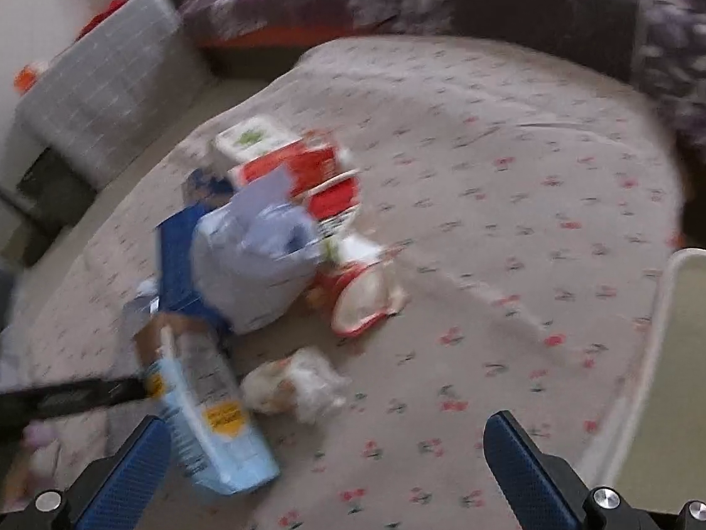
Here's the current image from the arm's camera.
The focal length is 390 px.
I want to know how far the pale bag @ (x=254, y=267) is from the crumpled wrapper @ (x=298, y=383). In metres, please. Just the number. 0.07
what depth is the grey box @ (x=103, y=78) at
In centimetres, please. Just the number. 101
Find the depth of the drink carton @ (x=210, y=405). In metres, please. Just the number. 0.22
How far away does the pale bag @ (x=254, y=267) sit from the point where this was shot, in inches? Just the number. 8
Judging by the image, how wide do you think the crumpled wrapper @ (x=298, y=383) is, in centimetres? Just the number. 4
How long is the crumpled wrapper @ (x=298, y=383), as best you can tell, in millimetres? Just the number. 62
